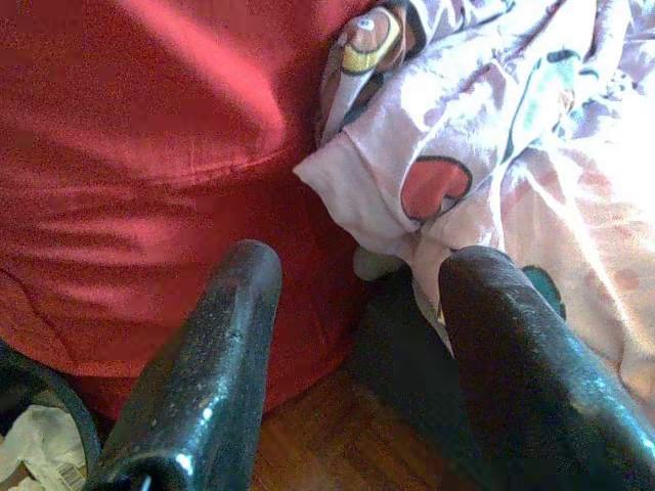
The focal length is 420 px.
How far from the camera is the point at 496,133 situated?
1.056ft

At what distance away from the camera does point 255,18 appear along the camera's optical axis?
228 mm

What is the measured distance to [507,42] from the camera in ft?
1.137

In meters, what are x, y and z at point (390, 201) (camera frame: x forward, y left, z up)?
(0.333, -0.049, 0.036)

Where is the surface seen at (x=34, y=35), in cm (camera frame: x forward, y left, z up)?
(16.0, 11.5, 8.2)

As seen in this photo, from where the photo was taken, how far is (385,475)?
0.585 meters

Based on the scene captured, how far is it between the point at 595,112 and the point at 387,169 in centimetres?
22.4

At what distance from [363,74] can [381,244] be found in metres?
0.153

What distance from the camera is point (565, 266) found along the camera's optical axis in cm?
30.2

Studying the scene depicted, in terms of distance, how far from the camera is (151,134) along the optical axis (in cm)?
23.2

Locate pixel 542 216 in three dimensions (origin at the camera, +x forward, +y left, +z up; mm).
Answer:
(314, -164, 23)

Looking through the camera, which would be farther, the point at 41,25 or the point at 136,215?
the point at 136,215

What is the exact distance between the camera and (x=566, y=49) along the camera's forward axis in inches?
14.69

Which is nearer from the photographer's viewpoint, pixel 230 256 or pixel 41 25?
pixel 230 256

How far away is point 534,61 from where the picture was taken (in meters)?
0.342

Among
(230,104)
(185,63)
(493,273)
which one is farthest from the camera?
(230,104)

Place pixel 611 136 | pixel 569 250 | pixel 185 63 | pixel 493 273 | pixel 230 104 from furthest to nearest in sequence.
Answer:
pixel 611 136 → pixel 569 250 → pixel 230 104 → pixel 185 63 → pixel 493 273

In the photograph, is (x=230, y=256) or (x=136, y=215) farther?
(x=136, y=215)

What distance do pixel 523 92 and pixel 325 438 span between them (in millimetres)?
517

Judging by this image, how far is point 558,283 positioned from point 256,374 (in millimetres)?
295

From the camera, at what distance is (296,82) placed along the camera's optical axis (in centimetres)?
29.2

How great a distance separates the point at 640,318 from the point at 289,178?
0.275 meters

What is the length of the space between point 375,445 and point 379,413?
4.6 centimetres
